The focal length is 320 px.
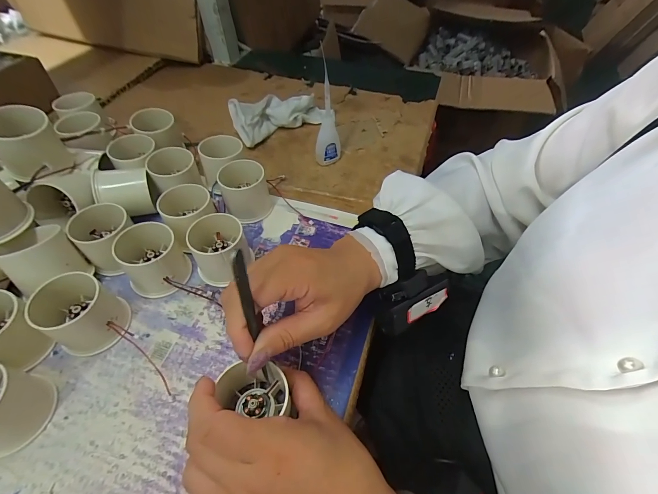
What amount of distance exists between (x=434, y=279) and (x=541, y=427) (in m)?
0.134

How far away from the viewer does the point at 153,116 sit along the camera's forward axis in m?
0.404

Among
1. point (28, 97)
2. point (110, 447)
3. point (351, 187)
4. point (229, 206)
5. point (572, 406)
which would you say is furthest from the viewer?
point (28, 97)

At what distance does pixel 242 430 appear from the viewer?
7.14 inches

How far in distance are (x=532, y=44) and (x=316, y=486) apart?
1.953 meters

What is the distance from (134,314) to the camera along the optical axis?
0.976 feet

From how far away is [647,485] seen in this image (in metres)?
0.139

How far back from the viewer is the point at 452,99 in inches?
40.37

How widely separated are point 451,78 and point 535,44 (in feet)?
2.384

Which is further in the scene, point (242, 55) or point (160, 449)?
point (242, 55)

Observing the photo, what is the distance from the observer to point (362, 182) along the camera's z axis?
413mm

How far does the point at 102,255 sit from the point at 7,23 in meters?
0.814

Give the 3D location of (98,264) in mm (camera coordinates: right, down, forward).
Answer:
(-228, 18, 316)

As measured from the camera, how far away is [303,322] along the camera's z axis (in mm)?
213

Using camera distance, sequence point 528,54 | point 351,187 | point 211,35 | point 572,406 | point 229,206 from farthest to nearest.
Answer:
point 528,54 → point 211,35 → point 351,187 → point 229,206 → point 572,406

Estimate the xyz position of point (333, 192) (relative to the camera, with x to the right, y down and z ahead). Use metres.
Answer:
(0.006, -0.069, 0.402)

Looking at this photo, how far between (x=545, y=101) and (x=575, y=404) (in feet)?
3.814

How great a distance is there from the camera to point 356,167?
0.437 meters

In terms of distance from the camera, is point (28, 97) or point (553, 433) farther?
point (28, 97)

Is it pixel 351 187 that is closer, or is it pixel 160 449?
pixel 160 449

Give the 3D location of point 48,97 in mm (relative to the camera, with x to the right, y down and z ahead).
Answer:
(-409, -219, 467)

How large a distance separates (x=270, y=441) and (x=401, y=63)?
4.225 ft

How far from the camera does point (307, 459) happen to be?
0.179 meters
